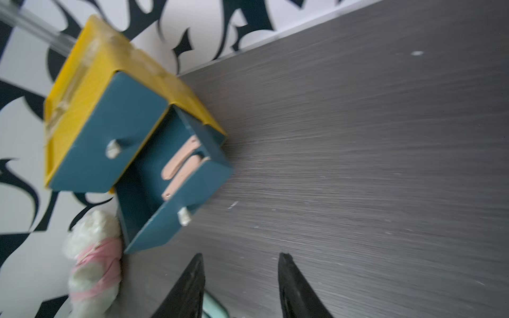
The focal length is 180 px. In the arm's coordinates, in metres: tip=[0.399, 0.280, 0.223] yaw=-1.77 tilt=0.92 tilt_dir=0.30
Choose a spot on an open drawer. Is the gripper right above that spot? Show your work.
Open drawer: pixel (165, 220)
Where the gripper would land: (247, 261)
Offset right in the picture ~ -0.179 m
Offset up in the picture ~ 0.019 m
Picture right, in the arm's axes = (cos(yaw), sin(yaw)) = (cos(-1.77), sin(-1.77)) = (-0.198, -0.980)
Picture up, in the arm's axes = (-sin(yaw), cos(yaw)) = (0.980, -0.198)
Move = offset right * picture right + offset up * picture up = -0.179 * (-0.198, -0.980) + 0.019 * (0.980, -0.198) = (0.054, 0.172) m
Goal = tip + move = (0.399, 0.280) + (0.054, 0.172) = (0.453, 0.452) m
Distance to move = sqrt(0.054**2 + 0.172**2) = 0.180 m
Lined up (within 0.02 m)? 0.180 >= 0.02, so no
